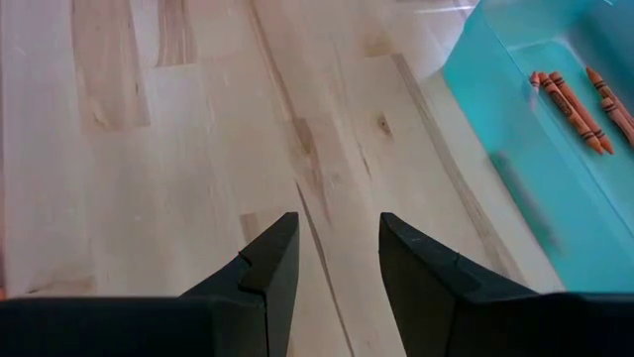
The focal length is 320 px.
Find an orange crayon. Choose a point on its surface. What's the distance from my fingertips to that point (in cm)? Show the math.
Where the fingertips would meet: at (345, 232), depth ≈ 10.9 cm
Orange crayon: at (558, 79), depth ≈ 30.6 cm
Ahead = object depth − fingertip depth = 30.6 − 10.9 = 19.7 cm
Right of the fingertips ≈ 22.4 cm
Down from the fingertips ≈ -11.2 cm
Distance = √(ahead² + right² + down²) = √(19.7² + 22.4² + (-11.2)²) = 31.9 cm
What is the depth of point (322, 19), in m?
0.291
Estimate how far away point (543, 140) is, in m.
0.217
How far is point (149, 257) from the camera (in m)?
0.194
